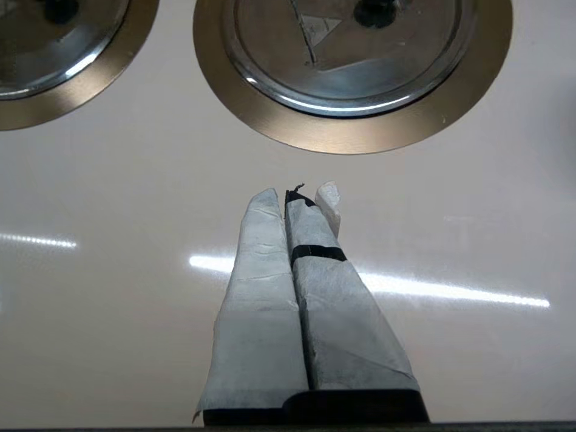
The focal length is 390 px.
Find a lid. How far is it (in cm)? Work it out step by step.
Position in the image: (345, 58)
Edge pixels: (230, 58), (460, 58)
Span in pixels = 460 - 230 = 230 px
Real span ≈ 20.0 cm
Depth = focal length × real span / span in pixels = 390 × 20.0 / 230 = 33.9 cm
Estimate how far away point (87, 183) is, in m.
0.35
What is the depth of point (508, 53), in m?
0.33
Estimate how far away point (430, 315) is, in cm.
28.8
